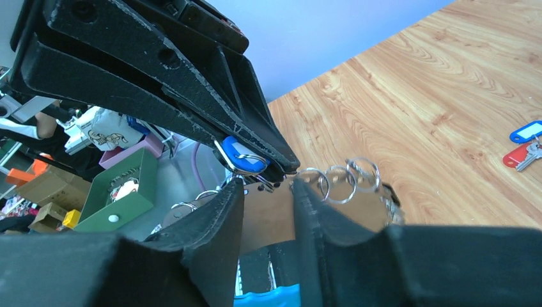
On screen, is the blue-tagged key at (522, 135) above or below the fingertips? Above.
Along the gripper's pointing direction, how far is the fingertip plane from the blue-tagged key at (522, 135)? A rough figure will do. 18 cm.
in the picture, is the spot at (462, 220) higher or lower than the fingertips Lower.
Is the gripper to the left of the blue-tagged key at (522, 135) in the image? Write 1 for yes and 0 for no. 1
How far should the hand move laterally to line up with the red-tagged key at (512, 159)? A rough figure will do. Right 33 cm.
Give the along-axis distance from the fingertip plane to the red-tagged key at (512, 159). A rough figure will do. 14 cm.
